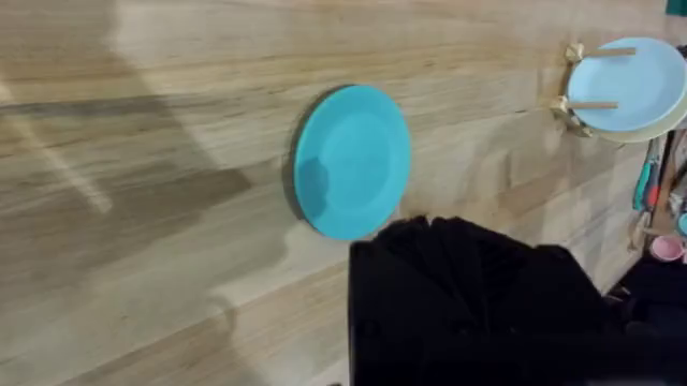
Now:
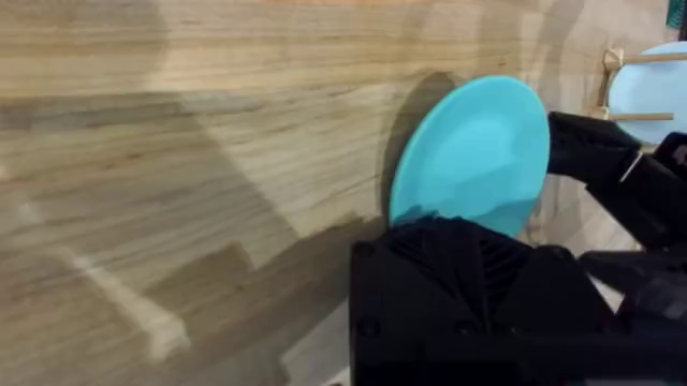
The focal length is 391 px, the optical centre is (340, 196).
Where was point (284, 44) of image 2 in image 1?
[234, 63]
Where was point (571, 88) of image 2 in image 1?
[520, 80]
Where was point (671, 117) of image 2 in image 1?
[616, 105]
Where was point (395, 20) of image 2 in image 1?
[320, 41]
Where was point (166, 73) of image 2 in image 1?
[159, 84]
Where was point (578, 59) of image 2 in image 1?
[527, 55]
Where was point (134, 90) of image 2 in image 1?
[142, 94]
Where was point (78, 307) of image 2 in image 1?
[114, 207]
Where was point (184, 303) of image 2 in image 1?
[171, 214]
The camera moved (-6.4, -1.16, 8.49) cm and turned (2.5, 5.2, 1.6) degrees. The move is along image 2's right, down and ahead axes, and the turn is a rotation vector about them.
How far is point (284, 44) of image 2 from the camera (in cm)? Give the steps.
In image 1: (234, 63)
Lens distortion: small
Corrected for the turn = (234, 63) rotated by (-2.5, -5.2, -1.6) degrees = (193, 82)
Disparity in x = 193 - 284 = -91 px
Pixels from centre = 193 - 340 = -147 px
Depth = (focal length × move right - pixels from centre × move ahead) / disparity = (391 × (-6.4) - (-147) × 8.49) / (-91) = (-2502.4 - (-1248.03)) / (-91) = -1254.37 / (-91) = 13.8 cm
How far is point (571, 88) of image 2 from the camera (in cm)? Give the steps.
In image 1: (520, 80)
Lens distortion: small
Corrected for the turn = (520, 80) rotated by (-2.5, -5.2, -1.6) degrees = (474, 98)
Disparity in x = 474 - 571 = -97 px
Pixels from centre = 474 - 340 = 134 px
Depth = (focal length × move right - pixels from centre × move ahead) / disparity = (391 × (-6.4) - 134 × 8.49) / (-97) = (-2502.4 - 1137.66) / (-97) = -3640.06 / (-97) = 37.5 cm
